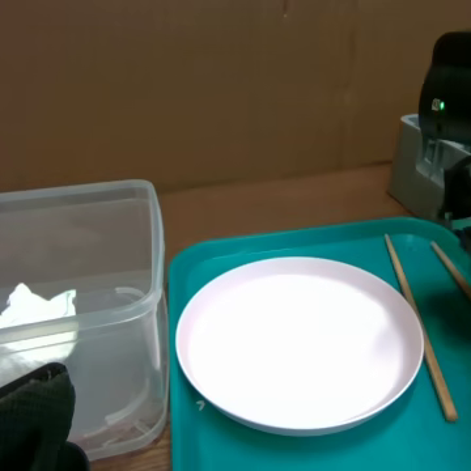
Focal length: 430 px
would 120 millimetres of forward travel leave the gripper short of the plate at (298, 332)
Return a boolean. True
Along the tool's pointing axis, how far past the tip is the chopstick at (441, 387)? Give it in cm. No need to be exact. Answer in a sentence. The chopstick at (441, 387) lies ahead of the gripper tips, along the gripper axis, by 15 centimetres.
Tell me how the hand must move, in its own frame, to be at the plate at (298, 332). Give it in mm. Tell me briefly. It's 17 millimetres right, 149 millimetres down and 204 millimetres forward.
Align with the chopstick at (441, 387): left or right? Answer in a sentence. From the hand's current position, the chopstick at (441, 387) is to the right.
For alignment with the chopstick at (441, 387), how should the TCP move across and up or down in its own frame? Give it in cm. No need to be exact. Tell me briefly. Go 11 centimetres right and 15 centimetres down.
